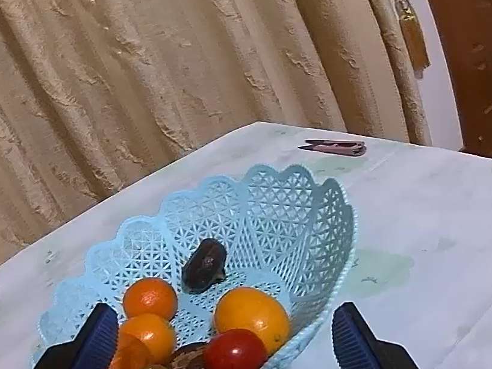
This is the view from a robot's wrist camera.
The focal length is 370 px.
If the red cherry tomato at x=233, y=356 stays put, which way does the orange at x=147, y=297 go to reach it, right or left?
(a) left
(b) right
(b) right
In the picture, would the basket at x=287, y=231 be moved right or left to get to the orange at x=147, y=297?
(a) left
(b) right
(a) left
To reach the basket at x=287, y=231, which way would the dark fruit at x=203, y=269 need to slide across the image, right or left?
(a) left
(b) right
(b) right
If the red cherry tomato at x=233, y=356 stays put, does the orange at x=147, y=297 need a nudge closer to the camera or farther from the camera to meet it?
(a) closer
(b) farther
(a) closer
To get the basket at x=287, y=231 over to the red cherry tomato at x=233, y=356, would it have to move closer to the camera or farther from the camera?
(a) closer
(b) farther
(a) closer
Tell me whether the dark fruit at x=203, y=269 has to head closer to the camera or farther from the camera to reach the red cherry tomato at x=233, y=356.
(a) farther
(b) closer
(b) closer
With the basket at x=287, y=231 as the fixed target, is the orange at x=147, y=297 moved down or up in the image?
(a) down
(b) up
(b) up
with the dark fruit at x=203, y=269 as reference, is the red cherry tomato at x=233, y=356 up or down in the image
(a) down
(b) up
(a) down
